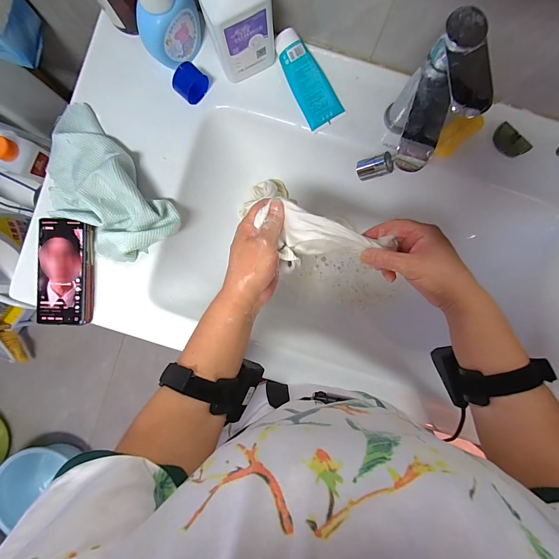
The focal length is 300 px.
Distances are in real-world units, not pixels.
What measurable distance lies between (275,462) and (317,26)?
548 millimetres

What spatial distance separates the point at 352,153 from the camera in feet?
1.746

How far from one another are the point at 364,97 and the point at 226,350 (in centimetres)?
44.4

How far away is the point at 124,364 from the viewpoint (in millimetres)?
1319

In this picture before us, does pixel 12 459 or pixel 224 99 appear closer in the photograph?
pixel 224 99

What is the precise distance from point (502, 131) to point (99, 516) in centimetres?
65.2

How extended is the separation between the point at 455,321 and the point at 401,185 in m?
0.296

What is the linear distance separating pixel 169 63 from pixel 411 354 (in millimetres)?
613

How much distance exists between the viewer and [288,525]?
148 mm

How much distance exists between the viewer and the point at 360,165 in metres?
0.398

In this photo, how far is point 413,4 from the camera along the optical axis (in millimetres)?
363

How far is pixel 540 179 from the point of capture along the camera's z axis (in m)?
0.469

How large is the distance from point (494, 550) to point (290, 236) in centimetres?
29.1

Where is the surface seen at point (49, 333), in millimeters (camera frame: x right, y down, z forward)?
(-982, 231, 1283)

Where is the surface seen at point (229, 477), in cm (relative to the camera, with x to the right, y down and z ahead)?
(-2.9, 11.3, 17.1)

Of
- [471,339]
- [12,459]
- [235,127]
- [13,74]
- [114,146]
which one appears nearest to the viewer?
[471,339]

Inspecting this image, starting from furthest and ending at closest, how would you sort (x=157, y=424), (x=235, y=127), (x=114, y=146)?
(x=235, y=127)
(x=114, y=146)
(x=157, y=424)

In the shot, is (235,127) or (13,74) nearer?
(235,127)

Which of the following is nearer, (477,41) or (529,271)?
(477,41)

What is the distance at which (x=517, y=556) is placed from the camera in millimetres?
142

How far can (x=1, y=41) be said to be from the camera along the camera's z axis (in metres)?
0.538

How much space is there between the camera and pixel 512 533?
0.151 m

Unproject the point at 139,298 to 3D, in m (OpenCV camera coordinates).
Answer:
(-0.220, 0.031, 0.475)
